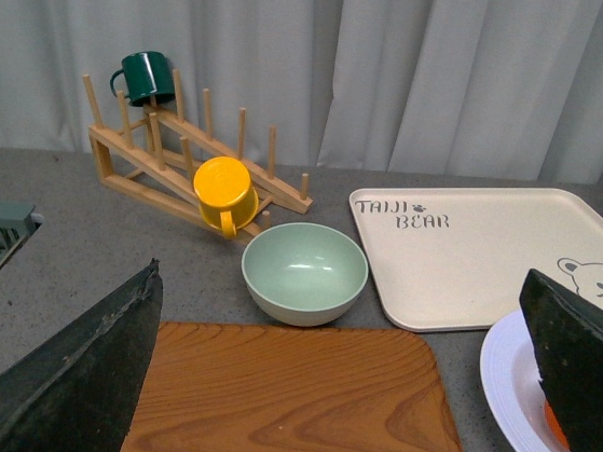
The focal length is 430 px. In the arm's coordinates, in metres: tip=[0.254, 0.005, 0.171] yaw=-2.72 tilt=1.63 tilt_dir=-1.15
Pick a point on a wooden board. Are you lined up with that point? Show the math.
Wooden board: pixel (289, 392)
Where the gripper would land, going straight down: below the image
Gap right in the image ≈ -0.010 m
Gap up in the image ≈ 0.182 m
Image right, in the arm's axes = (cos(yaw), sin(yaw)) = (cos(-2.72), sin(-2.72)) = (-0.912, -0.409)
Image up, in the arm's axes = (-sin(yaw), cos(yaw)) = (0.409, -0.912)
Move = gap right × image right + gap up × image up = -0.010 × (-0.912, -0.409) + 0.182 × (0.409, -0.912) = (0.084, -0.162) m
Target = tip + move = (0.254, 0.005) + (0.084, -0.162) = (0.338, -0.157) m
Length of the move = √(0.084² + (-0.162)²) = 0.182 m
Lined up (within 0.02 m)? 0.182 ≥ 0.02, so no
